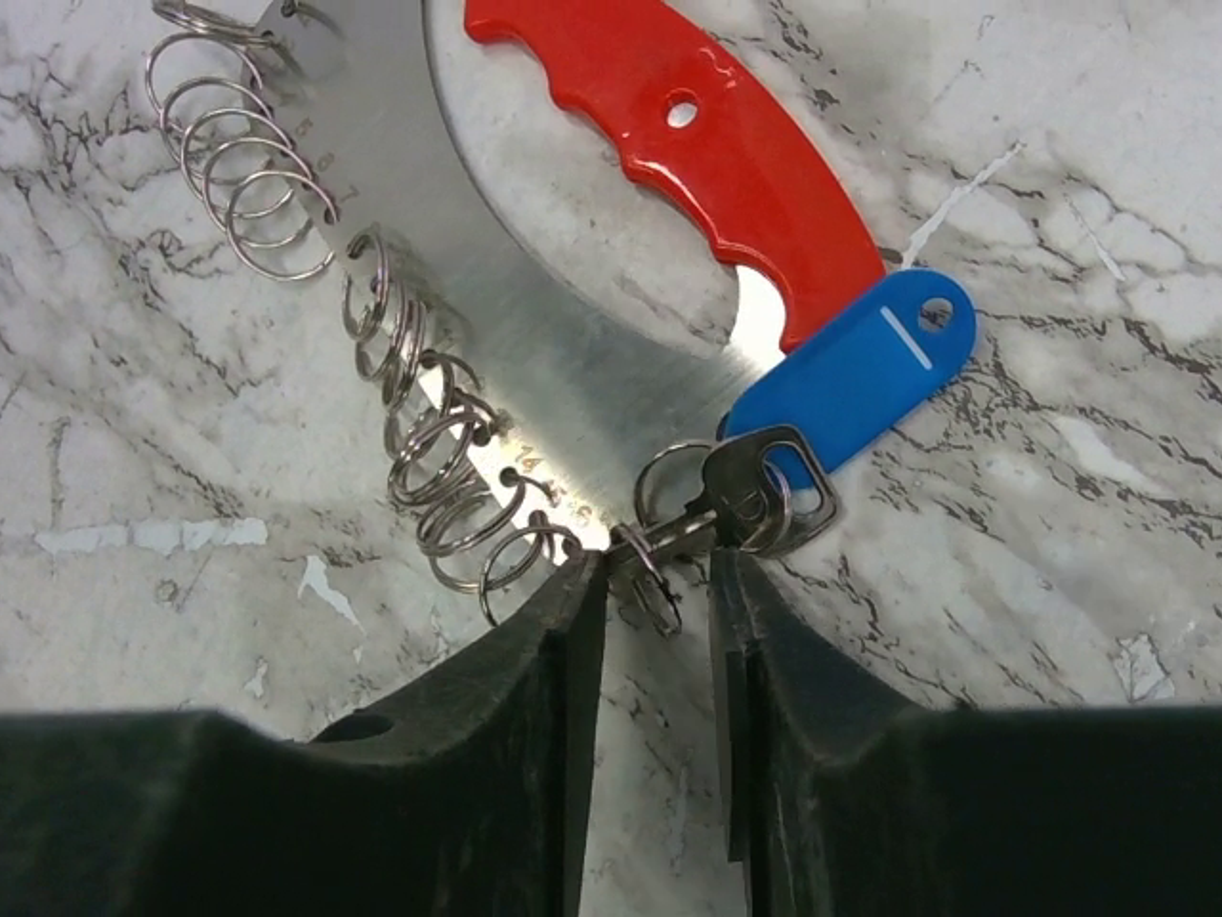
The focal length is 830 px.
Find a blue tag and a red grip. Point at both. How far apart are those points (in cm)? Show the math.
Blue tag: pixel (873, 363), depth ~ 14.2 cm
Red grip: pixel (632, 62), depth ~ 15.8 cm
Offset across the image ~ 7.4 cm
Depth offset = 15.8 - 14.2 = 1.6 cm
Total distance = sqrt(offset across the image**2 + depth offset**2) = sqrt(7.4**2 + 1.6**2) = 7.6 cm
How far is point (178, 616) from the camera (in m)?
0.18
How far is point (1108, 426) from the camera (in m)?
0.14
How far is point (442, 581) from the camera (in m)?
0.17
